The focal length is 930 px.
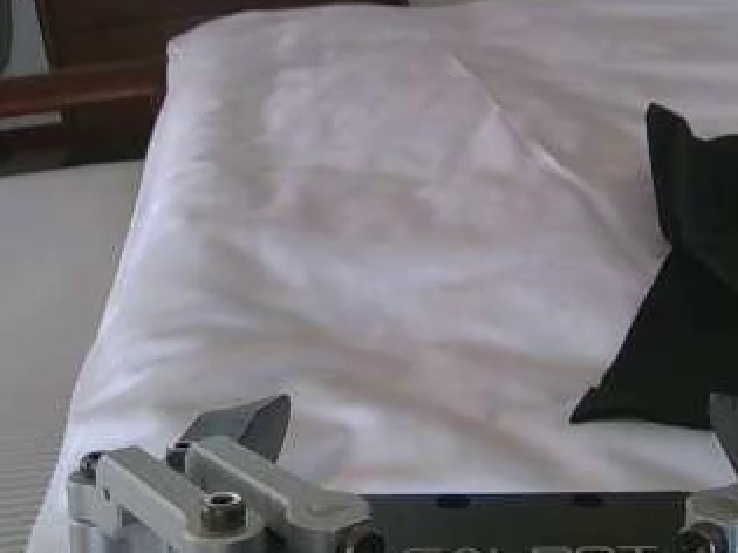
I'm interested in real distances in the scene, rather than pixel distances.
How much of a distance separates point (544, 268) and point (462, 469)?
0.180 metres

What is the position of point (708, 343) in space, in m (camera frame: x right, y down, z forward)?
(0.154, 0.030, 0.411)

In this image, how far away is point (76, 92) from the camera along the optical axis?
1.487 meters

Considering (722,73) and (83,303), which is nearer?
(722,73)

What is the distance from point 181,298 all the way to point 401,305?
0.129 metres

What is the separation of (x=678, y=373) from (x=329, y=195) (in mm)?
343

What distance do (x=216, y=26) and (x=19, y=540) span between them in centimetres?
102.2

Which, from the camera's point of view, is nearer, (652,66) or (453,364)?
(453,364)

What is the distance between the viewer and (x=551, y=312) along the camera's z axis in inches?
18.32

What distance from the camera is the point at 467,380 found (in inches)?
16.85

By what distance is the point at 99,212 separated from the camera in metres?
1.235

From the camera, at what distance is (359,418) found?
401 mm

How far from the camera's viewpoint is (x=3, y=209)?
129.9cm

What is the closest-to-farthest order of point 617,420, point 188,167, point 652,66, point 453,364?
1. point 617,420
2. point 453,364
3. point 188,167
4. point 652,66

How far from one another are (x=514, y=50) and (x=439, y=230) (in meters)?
0.577

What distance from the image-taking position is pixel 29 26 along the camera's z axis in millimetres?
3145

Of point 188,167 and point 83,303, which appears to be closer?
point 188,167

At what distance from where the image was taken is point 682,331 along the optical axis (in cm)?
42.3

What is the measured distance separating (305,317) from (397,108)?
0.394 metres

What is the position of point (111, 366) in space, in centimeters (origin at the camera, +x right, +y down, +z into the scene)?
(-13.4, 4.6, 50.3)

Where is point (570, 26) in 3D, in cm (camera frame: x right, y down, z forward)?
(25.3, -31.3, 112.1)

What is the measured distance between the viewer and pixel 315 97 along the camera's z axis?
0.960m

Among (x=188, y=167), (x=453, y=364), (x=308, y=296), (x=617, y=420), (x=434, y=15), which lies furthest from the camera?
(x=434, y=15)
